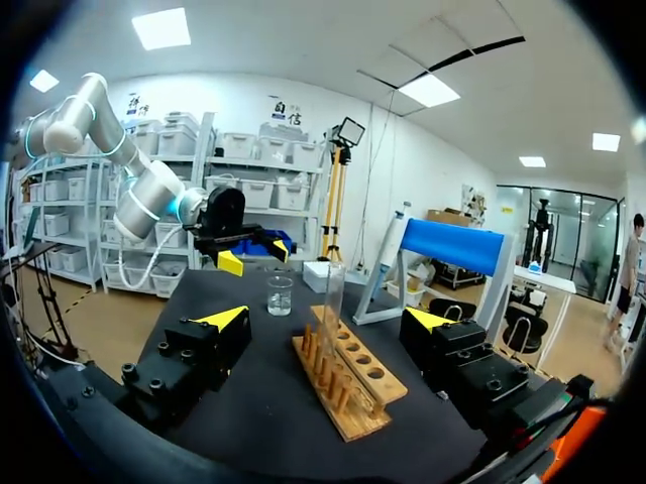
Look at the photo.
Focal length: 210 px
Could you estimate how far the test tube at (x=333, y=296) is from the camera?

0.24 metres or so.

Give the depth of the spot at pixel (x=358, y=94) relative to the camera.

That's 2.42 metres.

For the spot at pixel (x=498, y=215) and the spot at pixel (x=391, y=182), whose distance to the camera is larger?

I'd go with the spot at pixel (x=498, y=215).

